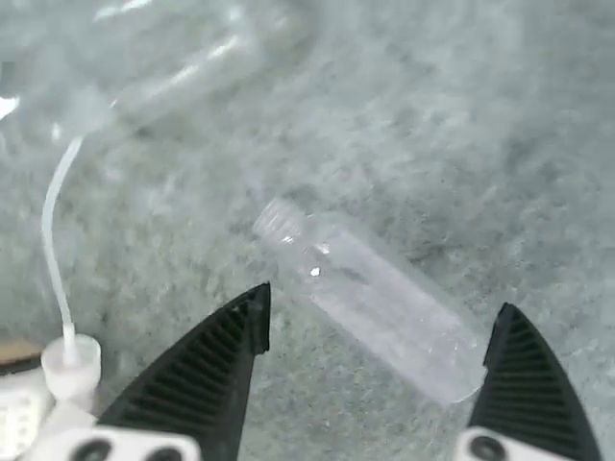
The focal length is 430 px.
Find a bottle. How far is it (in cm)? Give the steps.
Pixel: (377, 298)
Edge pixels: (345, 331), (400, 261)
Span in pixels = sqrt((400 - 345)^2 + (331 - 261)^2) = 89 px
Actual span ≈ 4.4 cm
Distance from the camera = focal length * actual span / span in pixels = 430 * 4.4 / 89 = 21.3 cm
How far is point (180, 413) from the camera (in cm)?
8.5
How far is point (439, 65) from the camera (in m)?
0.18
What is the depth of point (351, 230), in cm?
19.8
